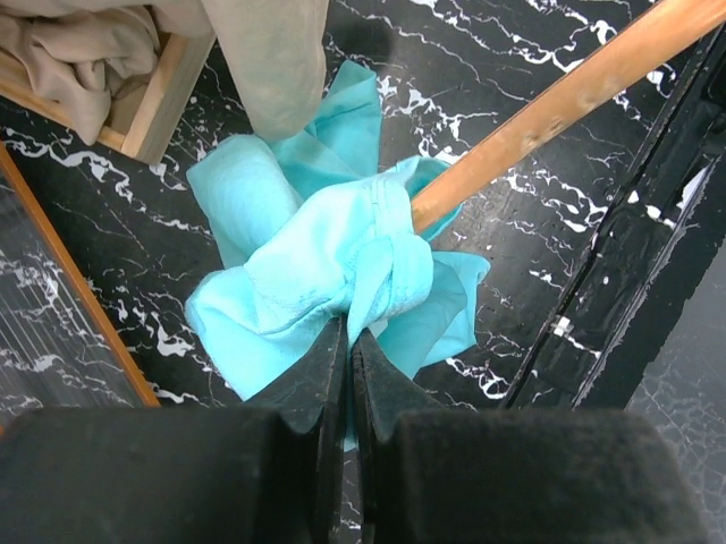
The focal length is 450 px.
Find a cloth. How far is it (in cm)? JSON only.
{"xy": [319, 244], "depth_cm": 14.3}
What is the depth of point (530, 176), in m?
0.47
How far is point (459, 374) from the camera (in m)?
0.49
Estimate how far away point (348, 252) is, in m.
0.14
